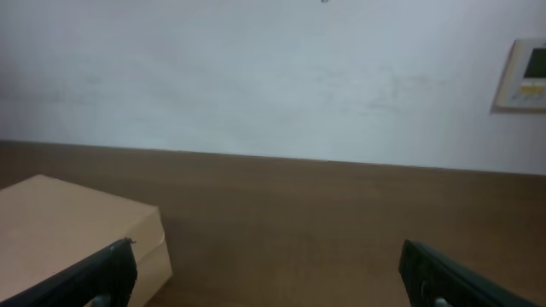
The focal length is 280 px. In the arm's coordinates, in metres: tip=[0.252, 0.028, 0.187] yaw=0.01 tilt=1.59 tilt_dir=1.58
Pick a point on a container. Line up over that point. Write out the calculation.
Container: at (69, 217)
Spot straight below the gripper: below the image
Offset right in the image ≈ -0.209 m
Offset up in the image ≈ 0.160 m
Image right, in the arm's axes = (cos(yaw), sin(yaw)) = (cos(0.01), sin(0.01)) = (1.000, 0.010)
Image up, in the arm's axes = (-sin(yaw), cos(yaw)) = (-0.010, 1.000)
Move = offset right × image right + offset up × image up = -0.209 × (1.000, 0.010) + 0.160 × (-0.010, 1.000) = (-0.211, 0.158) m
Goal = tip + move = (0.252, 0.028) + (-0.211, 0.158) = (0.041, 0.186) m
Length of the move = √((-0.211)² + 0.158²) = 0.264 m
Lined up before moving (within 0.02 m)? 0.264 ≥ 0.02, so no
